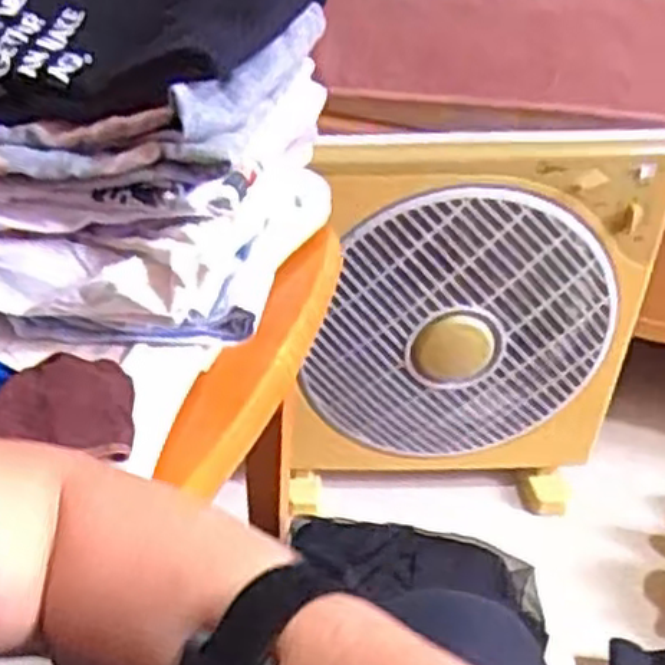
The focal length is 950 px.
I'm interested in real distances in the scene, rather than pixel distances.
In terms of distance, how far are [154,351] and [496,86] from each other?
57.4cm

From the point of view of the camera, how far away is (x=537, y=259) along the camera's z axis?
37.11 inches

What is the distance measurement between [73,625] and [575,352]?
2.506ft

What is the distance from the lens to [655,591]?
102.4cm

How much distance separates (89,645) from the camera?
0.33 m

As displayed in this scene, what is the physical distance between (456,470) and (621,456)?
22.3cm

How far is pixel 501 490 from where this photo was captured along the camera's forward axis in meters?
1.12

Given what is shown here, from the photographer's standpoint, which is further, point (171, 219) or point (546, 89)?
point (546, 89)

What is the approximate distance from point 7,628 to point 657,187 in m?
0.76

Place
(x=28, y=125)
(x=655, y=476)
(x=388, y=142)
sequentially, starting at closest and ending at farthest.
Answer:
(x=28, y=125) → (x=388, y=142) → (x=655, y=476)

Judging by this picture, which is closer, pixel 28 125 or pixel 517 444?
pixel 28 125

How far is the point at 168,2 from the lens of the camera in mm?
627

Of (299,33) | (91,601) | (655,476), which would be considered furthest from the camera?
(655,476)

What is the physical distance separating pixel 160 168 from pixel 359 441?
0.57m

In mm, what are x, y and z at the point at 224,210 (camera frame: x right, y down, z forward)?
(-66, -73, 581)

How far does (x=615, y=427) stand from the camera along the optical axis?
122.6 cm

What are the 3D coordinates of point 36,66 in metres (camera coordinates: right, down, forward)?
(-0.179, -0.160, 0.575)

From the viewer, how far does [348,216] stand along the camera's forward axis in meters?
0.91

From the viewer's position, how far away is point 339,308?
3.141 ft

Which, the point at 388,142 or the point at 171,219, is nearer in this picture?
the point at 171,219

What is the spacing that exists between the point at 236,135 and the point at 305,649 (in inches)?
13.78

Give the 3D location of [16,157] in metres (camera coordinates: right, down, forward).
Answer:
(-0.191, -0.106, 0.568)

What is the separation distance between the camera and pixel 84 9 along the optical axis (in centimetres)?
62.5
